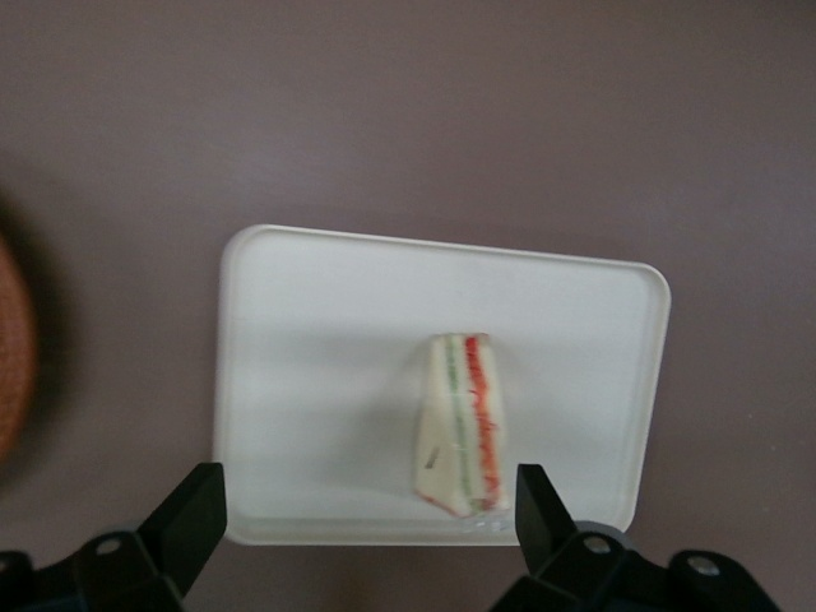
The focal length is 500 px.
- How far does the hand need to go straight ahead to be even with the tray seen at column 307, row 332 (cm)?
- about 24.4 centimetres
- what's the side-to-side gap from the fingers to the tray
[cm]
- left 7.1 centimetres
